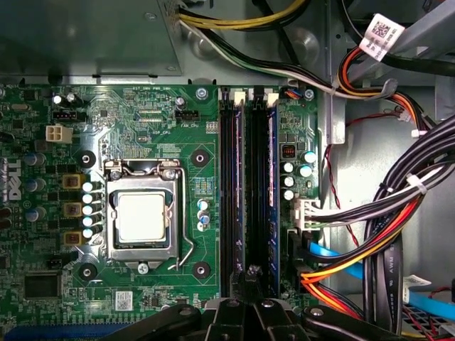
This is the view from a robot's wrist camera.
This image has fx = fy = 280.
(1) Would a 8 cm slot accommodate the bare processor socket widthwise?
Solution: Yes
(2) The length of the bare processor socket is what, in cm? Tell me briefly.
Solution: About 6.6 cm.
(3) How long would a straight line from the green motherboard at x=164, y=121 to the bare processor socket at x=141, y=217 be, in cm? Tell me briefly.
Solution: I'd say 6.5 cm.
